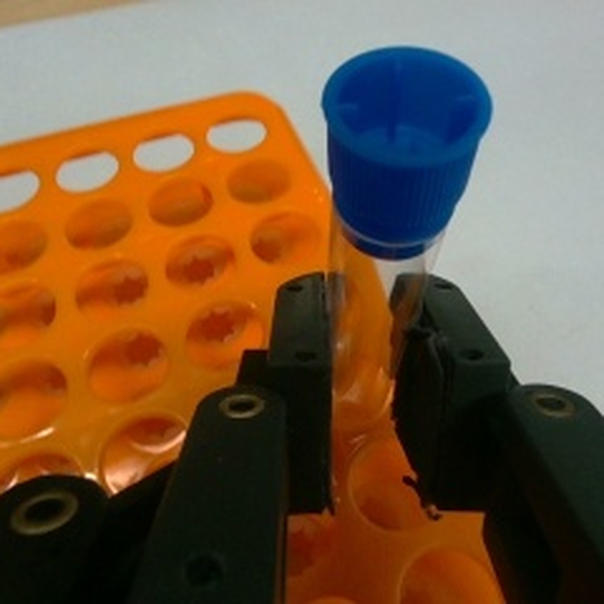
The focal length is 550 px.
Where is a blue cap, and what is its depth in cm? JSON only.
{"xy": [403, 162], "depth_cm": 4.8}
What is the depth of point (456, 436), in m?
0.077
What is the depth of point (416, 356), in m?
0.085
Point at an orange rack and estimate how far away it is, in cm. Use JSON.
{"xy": [69, 303], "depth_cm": 13.4}
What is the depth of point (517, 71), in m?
0.263
